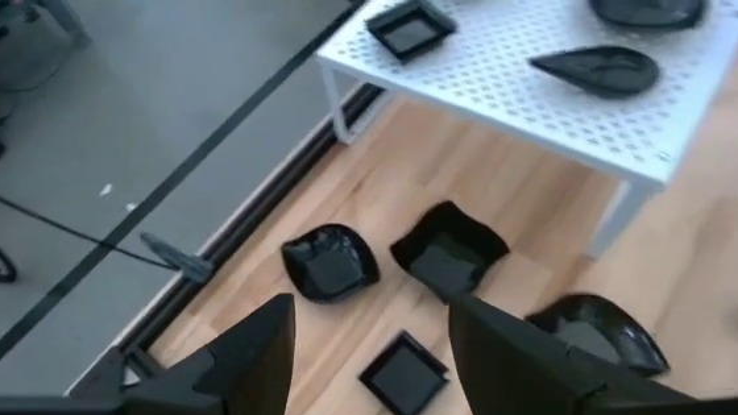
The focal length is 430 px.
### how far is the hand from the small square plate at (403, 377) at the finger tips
29.0 centimeters, roughly.

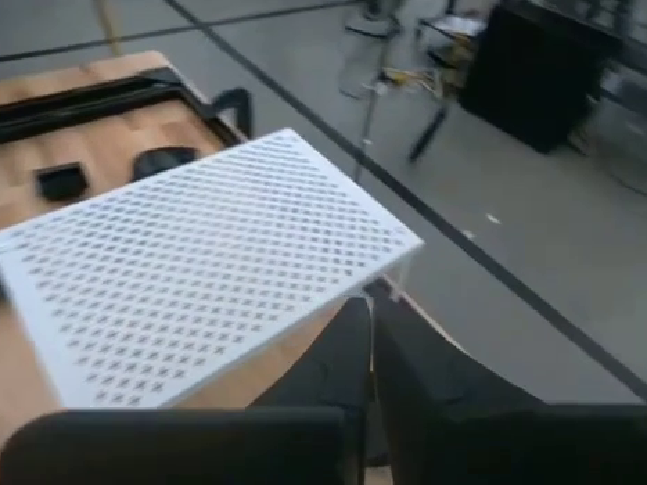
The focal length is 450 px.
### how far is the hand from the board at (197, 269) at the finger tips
28.9 centimeters, roughly.

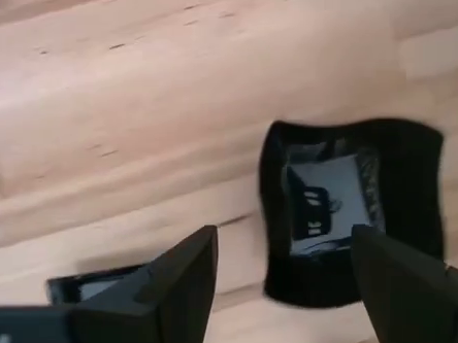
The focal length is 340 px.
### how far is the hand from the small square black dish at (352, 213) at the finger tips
9.0 centimeters, roughly.

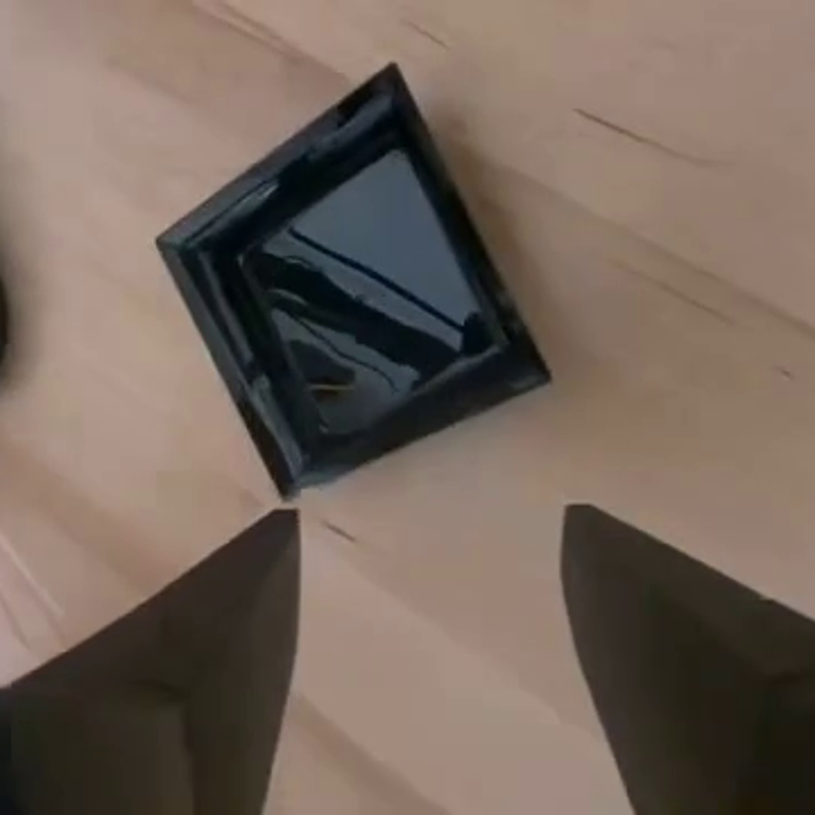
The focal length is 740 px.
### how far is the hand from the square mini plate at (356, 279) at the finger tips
6.3 centimeters, roughly.

